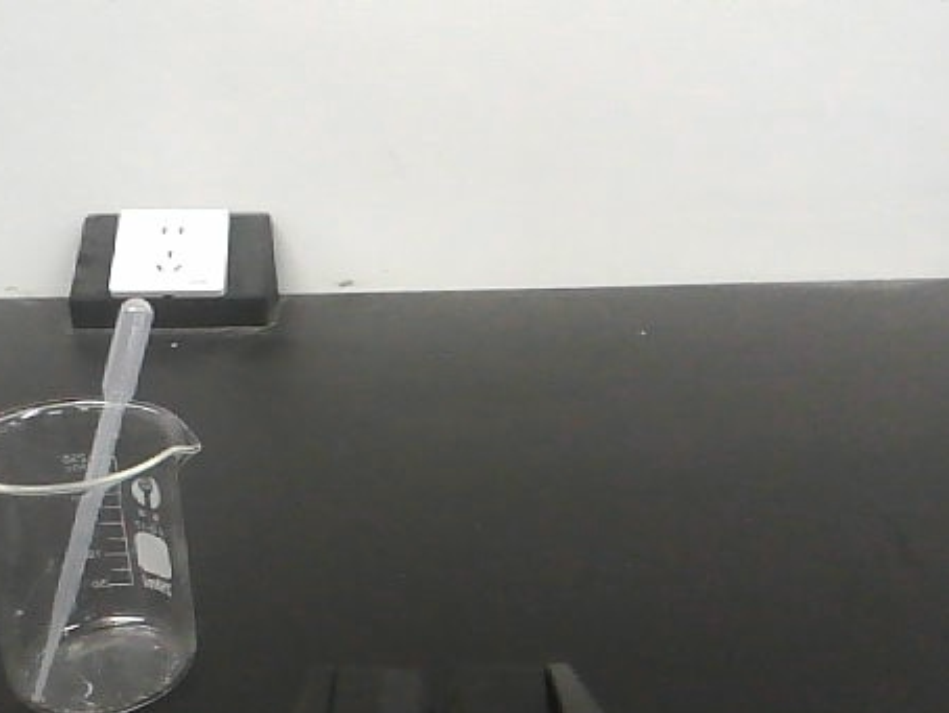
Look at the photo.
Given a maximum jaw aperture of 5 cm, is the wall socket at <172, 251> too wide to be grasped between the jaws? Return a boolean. true
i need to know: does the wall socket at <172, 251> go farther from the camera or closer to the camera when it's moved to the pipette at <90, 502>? closer
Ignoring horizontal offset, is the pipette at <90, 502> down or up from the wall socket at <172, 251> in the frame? down
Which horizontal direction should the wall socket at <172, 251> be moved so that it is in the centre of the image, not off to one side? right
